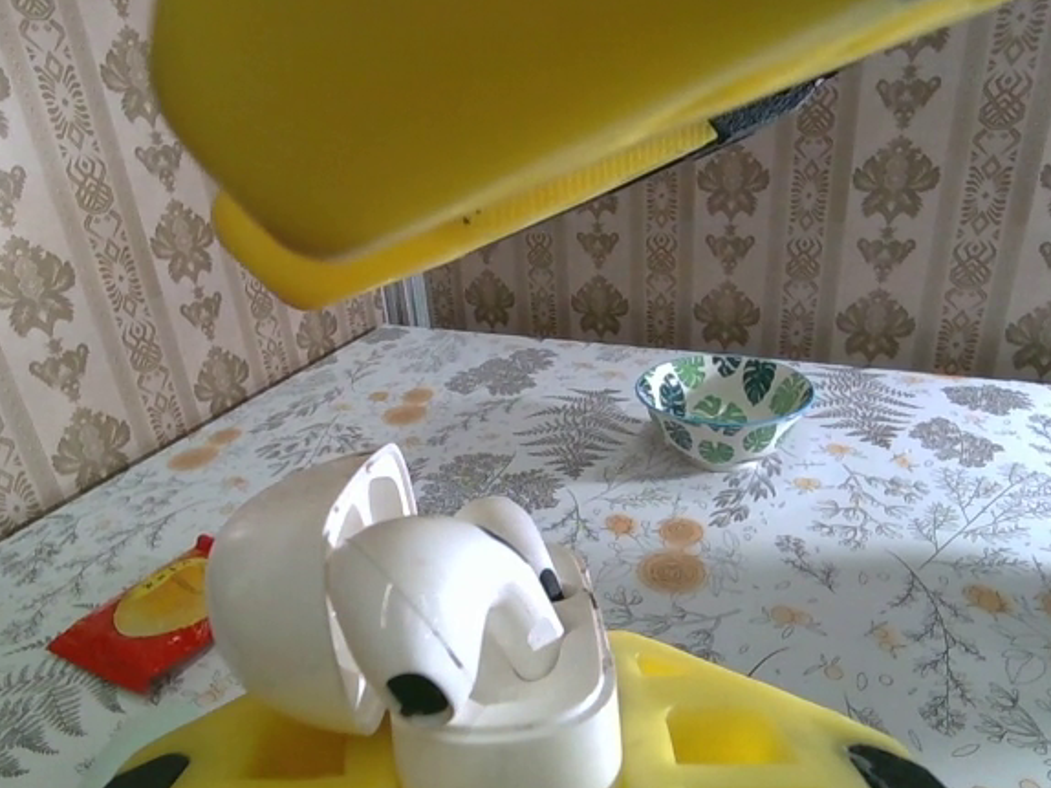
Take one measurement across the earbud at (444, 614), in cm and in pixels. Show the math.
True size: about 1.7 cm
Endpoints: (398, 518), (476, 680)
Size in the image = sqrt((476 - 398)^2 + (680 - 518)^2) = 180 px
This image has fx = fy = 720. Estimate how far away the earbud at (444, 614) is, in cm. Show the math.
Distance = focal length * true size / size in the image = 720 * 1.7 / 180 = 6.8 cm
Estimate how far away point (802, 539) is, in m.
0.433
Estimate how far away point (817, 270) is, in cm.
68.7
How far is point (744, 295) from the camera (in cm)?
72.9
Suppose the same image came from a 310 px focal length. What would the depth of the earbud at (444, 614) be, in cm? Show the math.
Distance = focal length * true size / size in the image = 310 * 1.7 / 180 = 2.9 cm
